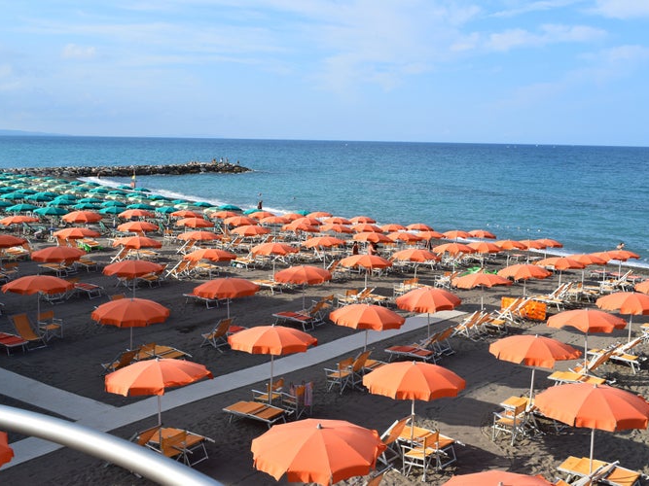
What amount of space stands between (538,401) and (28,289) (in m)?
11.7

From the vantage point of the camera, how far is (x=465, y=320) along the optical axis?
1630 centimetres

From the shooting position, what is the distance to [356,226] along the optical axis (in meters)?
28.0

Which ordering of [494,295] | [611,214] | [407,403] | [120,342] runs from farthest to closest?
1. [611,214]
2. [494,295]
3. [120,342]
4. [407,403]

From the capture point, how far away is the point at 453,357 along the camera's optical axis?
14724mm

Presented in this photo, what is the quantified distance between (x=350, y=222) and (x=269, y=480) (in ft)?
75.4

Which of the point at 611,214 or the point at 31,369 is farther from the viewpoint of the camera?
the point at 611,214

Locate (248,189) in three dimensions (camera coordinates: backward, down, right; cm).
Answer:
(-7168, -627, -881)

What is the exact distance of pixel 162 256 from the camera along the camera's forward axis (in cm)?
2695

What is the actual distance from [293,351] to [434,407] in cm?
306

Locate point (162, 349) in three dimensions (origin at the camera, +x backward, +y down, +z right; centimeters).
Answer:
(-1377, 237, -361)

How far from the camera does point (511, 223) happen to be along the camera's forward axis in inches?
1945

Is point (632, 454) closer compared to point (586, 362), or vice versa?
point (632, 454)

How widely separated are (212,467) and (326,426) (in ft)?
8.68

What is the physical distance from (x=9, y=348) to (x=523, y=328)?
13.4 meters

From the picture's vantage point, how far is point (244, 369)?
13398mm

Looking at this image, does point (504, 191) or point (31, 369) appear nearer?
point (31, 369)

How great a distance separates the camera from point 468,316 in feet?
60.3

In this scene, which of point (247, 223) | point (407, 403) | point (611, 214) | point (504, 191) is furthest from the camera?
point (504, 191)

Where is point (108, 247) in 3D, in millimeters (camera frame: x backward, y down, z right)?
(-28346, 202, -9866)

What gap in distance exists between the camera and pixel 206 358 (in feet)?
46.3

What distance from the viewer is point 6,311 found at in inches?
695

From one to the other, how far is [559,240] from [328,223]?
18438mm
